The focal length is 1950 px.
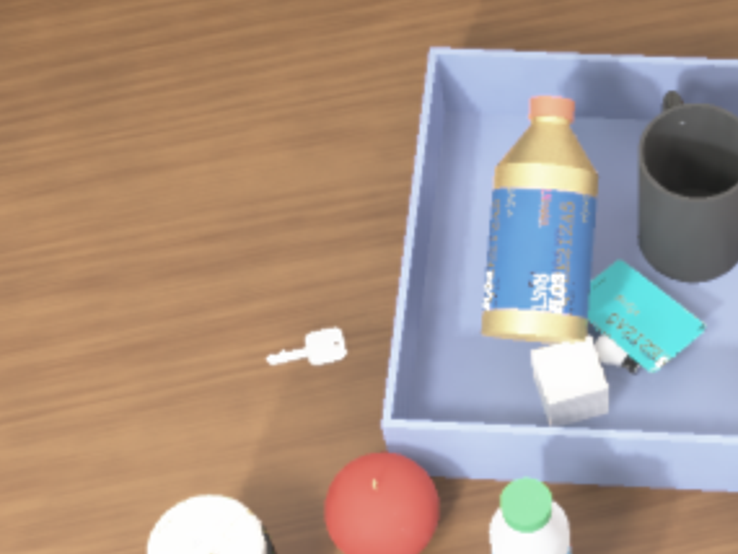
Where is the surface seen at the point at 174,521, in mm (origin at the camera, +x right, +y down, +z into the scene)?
(-113, 144, 1168)

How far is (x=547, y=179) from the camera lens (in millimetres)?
1256

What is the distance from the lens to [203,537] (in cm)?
116.1

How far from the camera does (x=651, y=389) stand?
1325 mm

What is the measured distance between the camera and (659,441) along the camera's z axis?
1229mm

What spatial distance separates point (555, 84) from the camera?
1.411 metres

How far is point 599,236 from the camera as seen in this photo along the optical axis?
4.562 feet

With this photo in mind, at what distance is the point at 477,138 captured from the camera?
1.445 metres

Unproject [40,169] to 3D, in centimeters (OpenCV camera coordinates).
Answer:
(-24.1, -7.9, 147.8)

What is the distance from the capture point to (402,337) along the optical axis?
129.3 cm

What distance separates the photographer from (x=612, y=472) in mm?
1278
